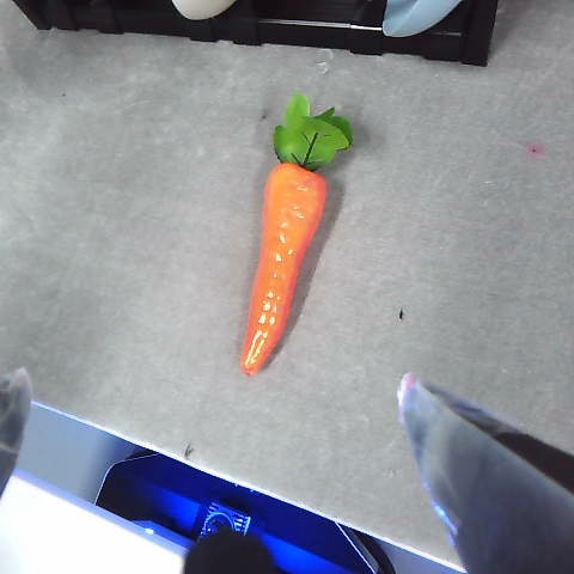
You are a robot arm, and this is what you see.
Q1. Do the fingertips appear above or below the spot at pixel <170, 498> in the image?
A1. Above.

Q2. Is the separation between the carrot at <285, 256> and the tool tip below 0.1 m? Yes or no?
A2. No.

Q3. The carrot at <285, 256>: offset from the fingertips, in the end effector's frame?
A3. 0.043 m to the right, 0.036 m down, 0.217 m forward.

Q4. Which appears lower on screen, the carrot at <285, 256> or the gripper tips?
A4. The gripper tips.

